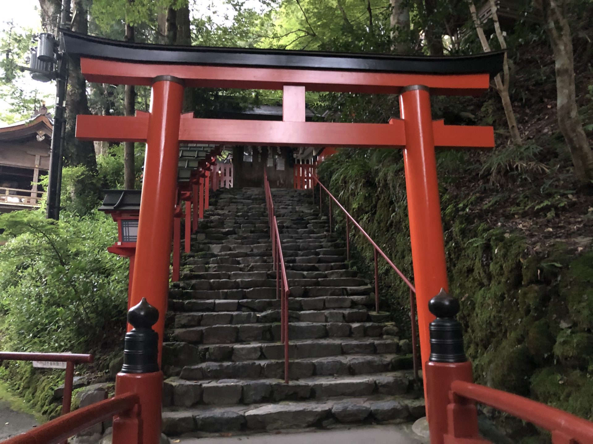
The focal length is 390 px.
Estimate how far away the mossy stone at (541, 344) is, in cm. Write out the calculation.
Opposite edges: (533, 323), (543, 362)
Physical size: about 32.2 cm
Size in pixels = sqrt((543 - 533)^2 + (362 - 323)^2) = 40 px
Distance = focal length * physical size / size in pixels = 390 * 32.2 / 40 = 314.0 cm
